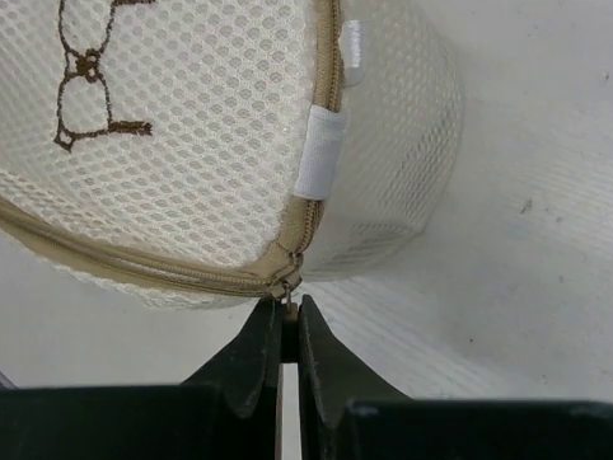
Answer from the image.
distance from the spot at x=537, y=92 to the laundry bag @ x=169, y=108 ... 175 mm
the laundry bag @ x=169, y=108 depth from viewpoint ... 138 mm
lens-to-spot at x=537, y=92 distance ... 232 mm
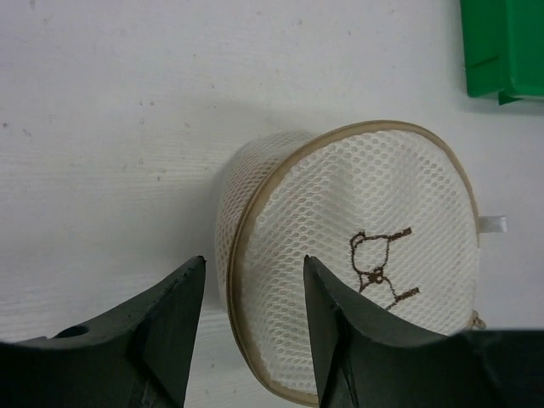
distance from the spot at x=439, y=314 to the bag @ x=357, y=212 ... 89 mm
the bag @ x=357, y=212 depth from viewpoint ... 171 mm
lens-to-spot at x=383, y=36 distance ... 362 mm
